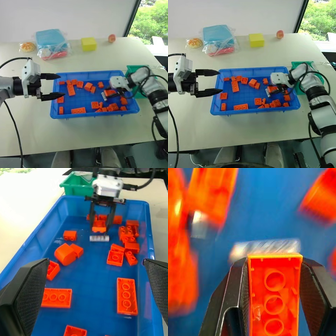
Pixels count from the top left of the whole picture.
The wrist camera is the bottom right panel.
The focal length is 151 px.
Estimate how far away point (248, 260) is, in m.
0.093
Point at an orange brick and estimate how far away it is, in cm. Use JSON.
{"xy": [274, 303], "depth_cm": 9.2}
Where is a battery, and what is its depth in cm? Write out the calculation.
Location: (265, 246)
Opposite edges: (229, 253), (300, 242)
Apparent span = √((300 - 229)² + (253 - 242)²) = 72 px
True span ≈ 5.8 cm
Depth = focal length × true span / apparent span = 151 × 5.8 / 72 = 12.2 cm
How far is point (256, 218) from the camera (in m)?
0.128
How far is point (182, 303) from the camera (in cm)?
10.0
